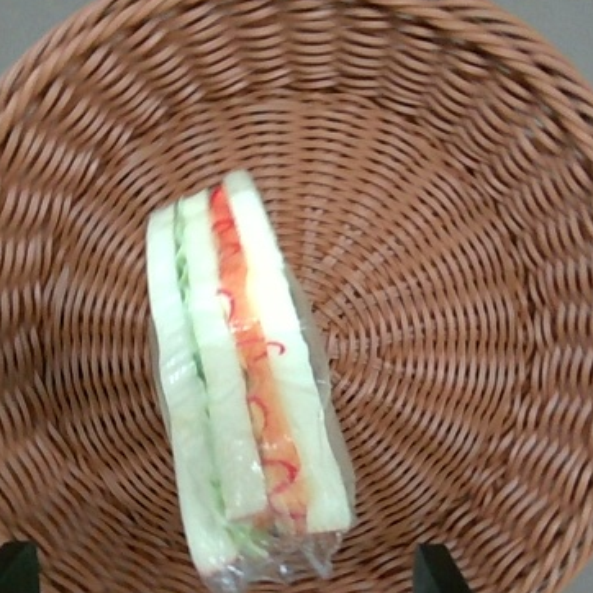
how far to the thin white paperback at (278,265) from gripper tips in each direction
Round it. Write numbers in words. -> no thin white paperback visible
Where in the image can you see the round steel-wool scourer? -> not in this picture
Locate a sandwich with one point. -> (243,384)
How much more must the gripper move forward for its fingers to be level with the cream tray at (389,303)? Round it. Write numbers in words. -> not in the image
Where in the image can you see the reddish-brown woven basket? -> (470,195)
